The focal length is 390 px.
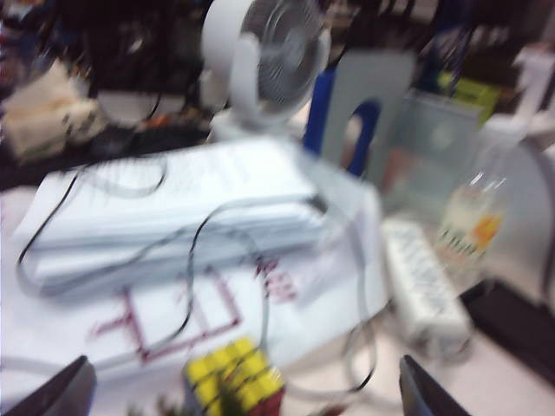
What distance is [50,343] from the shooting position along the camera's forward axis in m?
0.347

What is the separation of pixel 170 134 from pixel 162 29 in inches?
19.77

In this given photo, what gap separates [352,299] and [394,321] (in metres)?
0.061

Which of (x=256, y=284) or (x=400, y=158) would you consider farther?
(x=400, y=158)

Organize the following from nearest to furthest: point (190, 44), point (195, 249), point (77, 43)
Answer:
1. point (195, 249)
2. point (77, 43)
3. point (190, 44)

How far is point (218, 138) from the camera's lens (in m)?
0.764

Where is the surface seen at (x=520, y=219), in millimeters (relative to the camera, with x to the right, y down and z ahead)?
(316, 17, 526)

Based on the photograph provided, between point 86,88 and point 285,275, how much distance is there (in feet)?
2.348

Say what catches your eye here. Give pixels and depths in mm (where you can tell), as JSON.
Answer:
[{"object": "clear bottle", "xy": [467, 224]}, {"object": "white fan", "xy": [268, 61], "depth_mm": 696}, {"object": "power strip", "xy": [424, 291], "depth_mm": 421}]

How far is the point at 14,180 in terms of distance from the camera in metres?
0.578

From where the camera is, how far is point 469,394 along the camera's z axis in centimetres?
37.0

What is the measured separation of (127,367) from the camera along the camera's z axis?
336mm

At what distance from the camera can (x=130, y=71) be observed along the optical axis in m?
0.981

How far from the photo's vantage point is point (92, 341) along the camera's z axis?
0.350 m

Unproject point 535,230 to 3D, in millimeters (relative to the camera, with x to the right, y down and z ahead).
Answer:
(328, 31, 514)

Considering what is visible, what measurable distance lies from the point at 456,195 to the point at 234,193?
271 mm

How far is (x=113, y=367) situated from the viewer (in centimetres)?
33.4
